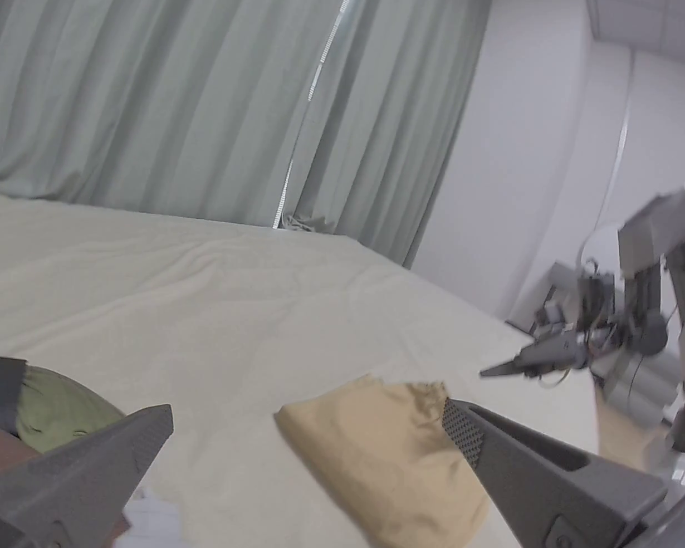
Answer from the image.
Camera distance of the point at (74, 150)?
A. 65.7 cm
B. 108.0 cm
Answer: A
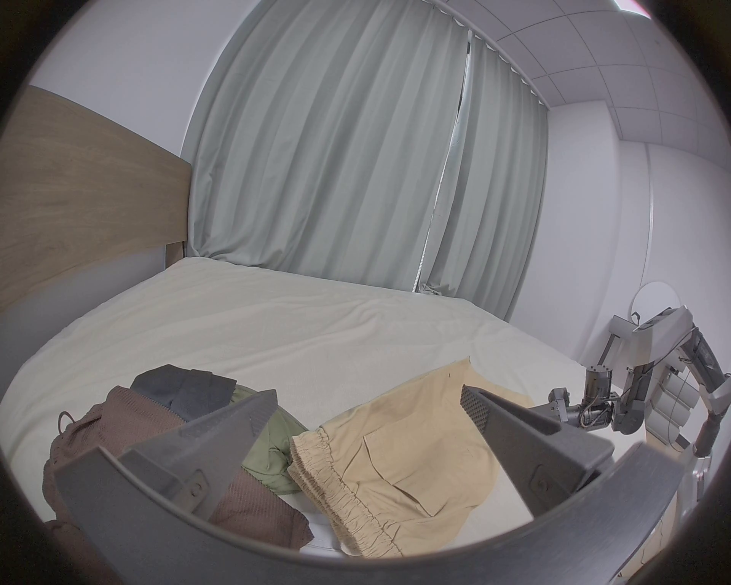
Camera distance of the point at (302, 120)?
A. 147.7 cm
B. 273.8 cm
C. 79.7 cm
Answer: C
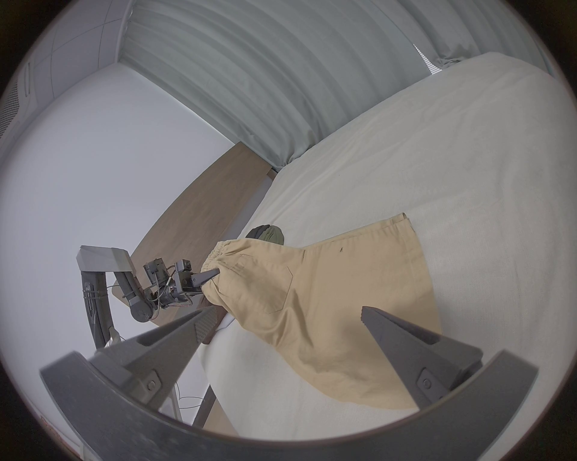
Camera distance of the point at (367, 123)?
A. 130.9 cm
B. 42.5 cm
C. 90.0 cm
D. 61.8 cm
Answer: D
